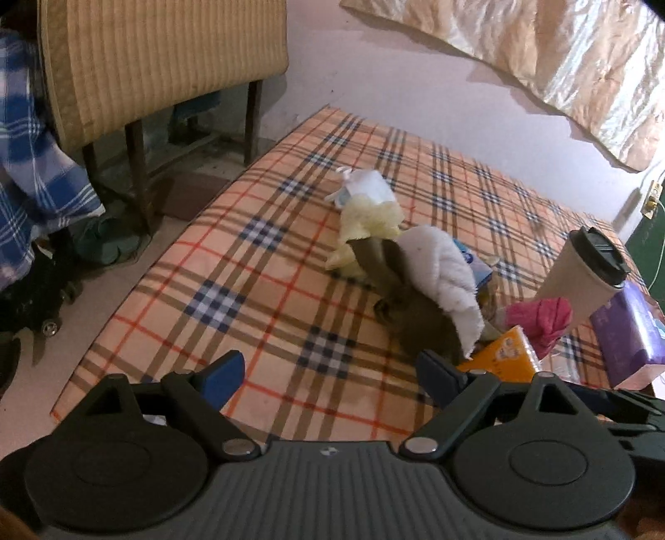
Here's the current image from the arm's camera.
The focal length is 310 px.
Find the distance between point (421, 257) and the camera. 0.229 m
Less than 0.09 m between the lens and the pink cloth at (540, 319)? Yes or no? no
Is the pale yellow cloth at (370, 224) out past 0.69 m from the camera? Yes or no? no
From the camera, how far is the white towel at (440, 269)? 0.224 m
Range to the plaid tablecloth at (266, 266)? 0.282 m
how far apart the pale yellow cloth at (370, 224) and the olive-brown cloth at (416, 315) 0.109 m
